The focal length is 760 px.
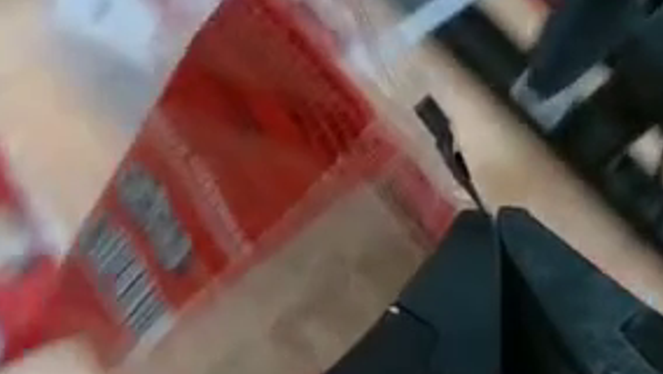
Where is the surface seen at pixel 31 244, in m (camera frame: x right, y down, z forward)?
(-0.141, 0.026, 0.381)

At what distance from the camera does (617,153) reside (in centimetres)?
63.0

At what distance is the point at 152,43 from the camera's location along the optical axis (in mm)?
420

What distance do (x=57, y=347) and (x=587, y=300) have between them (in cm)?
33.8

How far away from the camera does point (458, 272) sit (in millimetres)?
82

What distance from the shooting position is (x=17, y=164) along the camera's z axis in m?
0.408

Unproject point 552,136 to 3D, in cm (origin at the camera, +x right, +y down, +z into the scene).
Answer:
(19.0, -4.3, 63.1)

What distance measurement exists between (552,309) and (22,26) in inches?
17.38

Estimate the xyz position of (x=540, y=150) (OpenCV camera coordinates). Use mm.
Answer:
(179, -31, 630)

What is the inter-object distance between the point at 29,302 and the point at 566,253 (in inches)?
12.87

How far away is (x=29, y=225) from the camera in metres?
0.386

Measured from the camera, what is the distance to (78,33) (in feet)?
1.482

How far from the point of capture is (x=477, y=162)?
585mm

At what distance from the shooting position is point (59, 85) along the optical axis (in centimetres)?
44.4

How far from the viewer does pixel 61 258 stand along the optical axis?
388 millimetres
